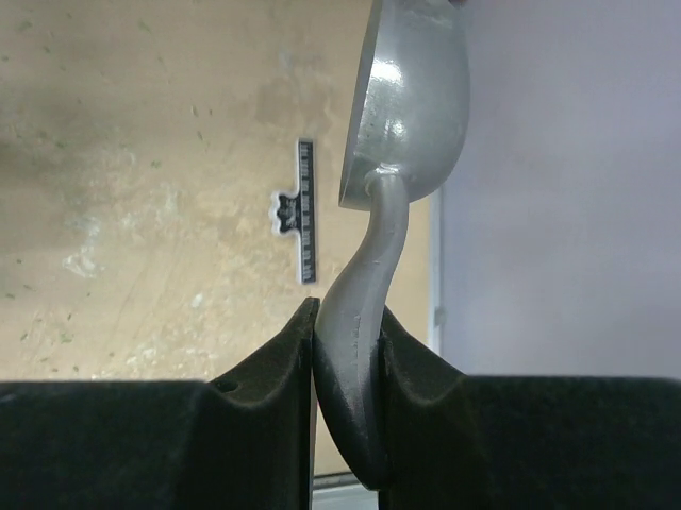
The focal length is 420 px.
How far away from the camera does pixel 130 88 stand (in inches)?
15.43

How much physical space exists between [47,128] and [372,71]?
15.27 inches

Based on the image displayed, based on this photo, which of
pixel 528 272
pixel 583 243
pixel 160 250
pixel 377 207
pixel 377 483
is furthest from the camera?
pixel 160 250

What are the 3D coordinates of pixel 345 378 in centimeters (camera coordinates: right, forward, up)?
(-0.1, 9.6, -2.7)

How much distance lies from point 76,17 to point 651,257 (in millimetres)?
500

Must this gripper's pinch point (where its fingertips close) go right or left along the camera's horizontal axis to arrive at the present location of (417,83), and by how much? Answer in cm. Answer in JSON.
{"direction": "right", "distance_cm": 2.3}

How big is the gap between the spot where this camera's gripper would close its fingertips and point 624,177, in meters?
0.22

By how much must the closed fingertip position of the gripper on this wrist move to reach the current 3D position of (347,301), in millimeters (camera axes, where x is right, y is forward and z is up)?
(1, -41, 5)

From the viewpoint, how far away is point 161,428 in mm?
32

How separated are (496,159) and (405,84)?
0.29m

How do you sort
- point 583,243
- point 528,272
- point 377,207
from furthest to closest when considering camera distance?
1. point 528,272
2. point 583,243
3. point 377,207

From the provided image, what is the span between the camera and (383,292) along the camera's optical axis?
4.50 inches

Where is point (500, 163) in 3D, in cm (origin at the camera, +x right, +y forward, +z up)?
(14.2, 38.6, 9.1)

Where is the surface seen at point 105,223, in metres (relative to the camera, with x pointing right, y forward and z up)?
(-0.233, 0.400, 0.036)

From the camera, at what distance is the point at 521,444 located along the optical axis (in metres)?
0.03

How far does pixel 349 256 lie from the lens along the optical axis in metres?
0.45

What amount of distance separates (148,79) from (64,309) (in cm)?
23.7

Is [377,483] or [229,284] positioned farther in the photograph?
[229,284]

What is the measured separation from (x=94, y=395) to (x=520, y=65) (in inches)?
15.86

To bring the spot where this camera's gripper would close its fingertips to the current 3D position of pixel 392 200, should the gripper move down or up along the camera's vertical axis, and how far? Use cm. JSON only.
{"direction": "up", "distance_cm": 3.5}

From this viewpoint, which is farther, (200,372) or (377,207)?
(200,372)

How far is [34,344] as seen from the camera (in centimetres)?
39.8

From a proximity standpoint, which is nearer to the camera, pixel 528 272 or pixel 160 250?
pixel 528 272

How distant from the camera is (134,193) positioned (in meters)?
0.40

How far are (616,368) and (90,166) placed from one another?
1.533 feet

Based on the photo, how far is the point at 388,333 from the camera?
0.11 metres

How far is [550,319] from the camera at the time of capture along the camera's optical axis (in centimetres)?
33.4
